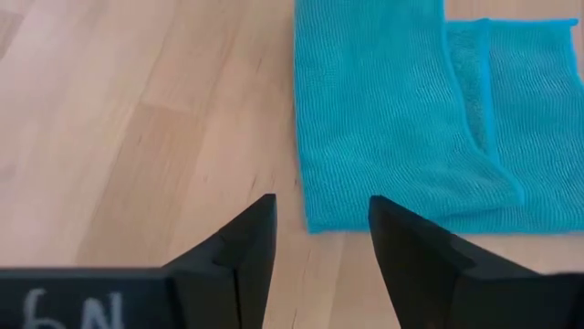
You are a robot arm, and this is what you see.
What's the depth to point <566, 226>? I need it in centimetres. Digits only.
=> 16.4
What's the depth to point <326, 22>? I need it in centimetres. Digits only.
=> 18.6
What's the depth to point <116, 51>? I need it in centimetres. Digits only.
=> 18.9
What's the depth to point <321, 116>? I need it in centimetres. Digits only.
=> 17.5
